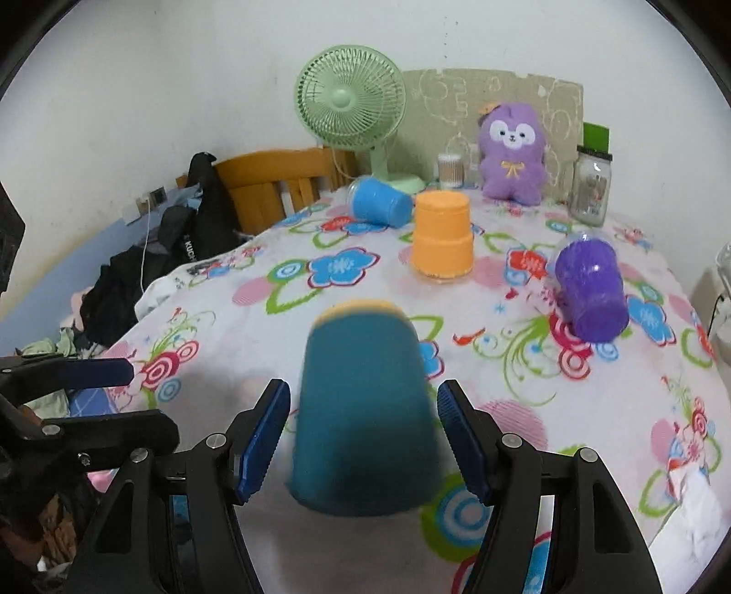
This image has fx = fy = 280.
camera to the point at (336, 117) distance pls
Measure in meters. Around 0.416m.
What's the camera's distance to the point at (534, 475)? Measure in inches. Maybe 2.1in.
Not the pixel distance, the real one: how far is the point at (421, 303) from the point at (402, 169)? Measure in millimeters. Straight line: 519mm.
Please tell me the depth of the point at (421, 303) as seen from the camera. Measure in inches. Around 10.0in.
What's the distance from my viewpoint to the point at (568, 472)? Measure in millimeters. I'd say 57mm.
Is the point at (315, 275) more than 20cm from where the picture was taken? Yes.
